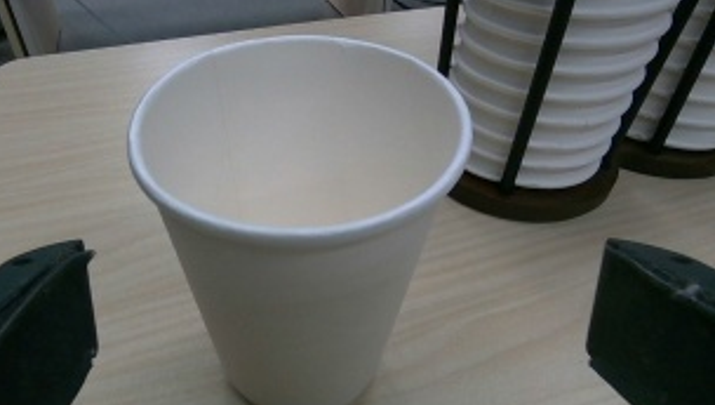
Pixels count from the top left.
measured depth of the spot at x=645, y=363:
78 mm
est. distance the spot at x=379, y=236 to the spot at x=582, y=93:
165 mm
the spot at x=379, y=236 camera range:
105 mm
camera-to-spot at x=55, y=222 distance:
225 mm
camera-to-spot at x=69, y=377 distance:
75 mm
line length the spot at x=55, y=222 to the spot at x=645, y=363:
236 mm
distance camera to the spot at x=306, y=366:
142 mm
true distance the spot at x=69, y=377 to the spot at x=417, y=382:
136 mm
